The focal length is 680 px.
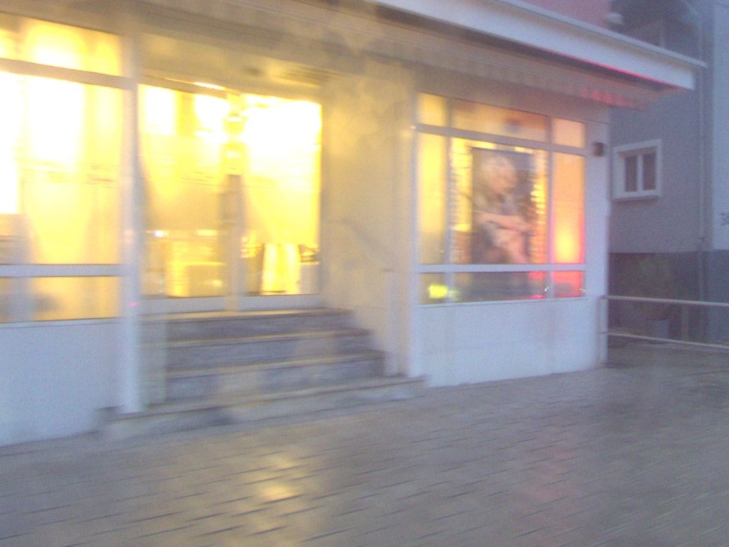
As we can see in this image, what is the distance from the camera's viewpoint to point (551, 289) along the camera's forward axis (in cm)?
763

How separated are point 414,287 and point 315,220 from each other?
154cm

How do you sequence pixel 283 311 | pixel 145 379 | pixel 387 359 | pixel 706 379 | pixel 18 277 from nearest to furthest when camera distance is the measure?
pixel 18 277
pixel 145 379
pixel 387 359
pixel 283 311
pixel 706 379

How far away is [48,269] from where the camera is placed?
516 centimetres

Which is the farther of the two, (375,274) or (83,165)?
(375,274)

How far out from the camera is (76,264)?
5.25m

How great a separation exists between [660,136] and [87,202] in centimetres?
1152

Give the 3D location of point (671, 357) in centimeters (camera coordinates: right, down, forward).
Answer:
(480, 128, 1013)

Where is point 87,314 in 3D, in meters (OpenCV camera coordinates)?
(-1.98, 0.29, 5.29)

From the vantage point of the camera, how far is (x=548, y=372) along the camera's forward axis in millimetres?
7504

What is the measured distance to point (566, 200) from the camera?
26.9 ft

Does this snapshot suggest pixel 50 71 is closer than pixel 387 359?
Yes

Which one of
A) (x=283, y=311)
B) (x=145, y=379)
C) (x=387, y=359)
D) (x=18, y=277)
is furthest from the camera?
(x=283, y=311)

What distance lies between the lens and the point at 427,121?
6665 mm

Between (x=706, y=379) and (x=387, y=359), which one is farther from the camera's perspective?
(x=706, y=379)

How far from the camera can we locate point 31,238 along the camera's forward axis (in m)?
5.09

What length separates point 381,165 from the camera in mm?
6740

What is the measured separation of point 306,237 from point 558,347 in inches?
121

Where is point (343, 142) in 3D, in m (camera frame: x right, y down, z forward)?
(-0.19, -1.31, 7.14)

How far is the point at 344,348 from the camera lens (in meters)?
6.66

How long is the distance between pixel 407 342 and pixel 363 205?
4.67 ft

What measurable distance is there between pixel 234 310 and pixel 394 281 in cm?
162

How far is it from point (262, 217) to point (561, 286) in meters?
3.50
